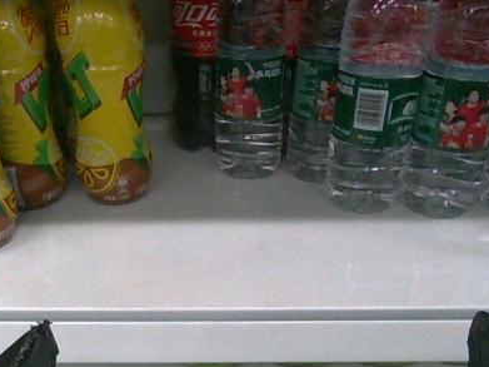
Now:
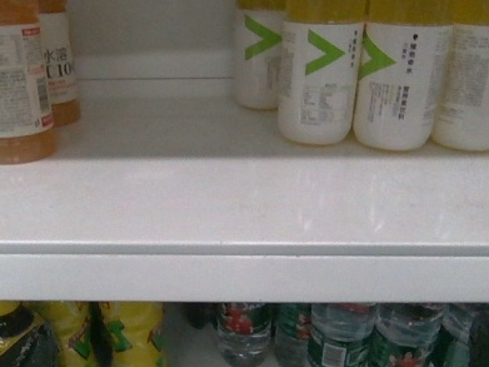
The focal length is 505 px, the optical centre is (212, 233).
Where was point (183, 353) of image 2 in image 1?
[171, 167]
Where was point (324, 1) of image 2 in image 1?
out of view
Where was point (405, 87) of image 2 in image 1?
out of view
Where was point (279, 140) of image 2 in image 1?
out of view
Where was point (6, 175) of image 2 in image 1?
out of view
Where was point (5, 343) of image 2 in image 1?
out of view
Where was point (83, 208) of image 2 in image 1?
out of view
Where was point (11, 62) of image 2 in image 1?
out of view
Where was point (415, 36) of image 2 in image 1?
out of view
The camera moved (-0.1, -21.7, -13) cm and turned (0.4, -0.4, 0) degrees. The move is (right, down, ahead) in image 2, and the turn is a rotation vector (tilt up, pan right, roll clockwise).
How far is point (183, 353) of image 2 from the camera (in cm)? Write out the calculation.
Same point in image 1: (171, 167)
Lens distortion: small
Corrected for the turn = (171, 167) rotated by (-0.4, 0.4, 0) degrees = (175, 171)
Disparity in y = 171 - 353 = -182 px
Pixels from centre = 171 - 233 = -62 px
Depth = (focal length · move down - pixels from centre · move ahead) / disparity = (505 · (-21.7) - (-62) · (-13)) / (-182) = (-10958.5 - 806) / (-182) = -11764.5 / (-182) = 64.6 cm
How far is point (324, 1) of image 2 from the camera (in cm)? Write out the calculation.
Same point in image 1: out of view, so can't triangulate
Estimated depth ≈ 38.0 cm
